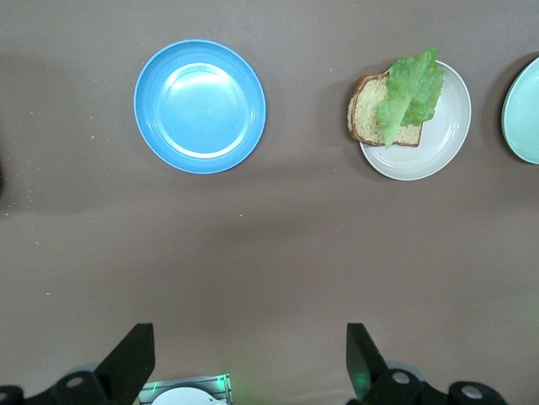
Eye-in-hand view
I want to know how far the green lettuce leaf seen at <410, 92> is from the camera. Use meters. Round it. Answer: 0.49
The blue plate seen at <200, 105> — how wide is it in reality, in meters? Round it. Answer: 0.20
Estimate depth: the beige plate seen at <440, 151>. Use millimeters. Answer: 575
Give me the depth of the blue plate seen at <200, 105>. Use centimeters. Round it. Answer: 51
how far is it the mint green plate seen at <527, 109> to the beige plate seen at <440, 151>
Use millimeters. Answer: 171
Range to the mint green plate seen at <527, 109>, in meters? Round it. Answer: 0.57
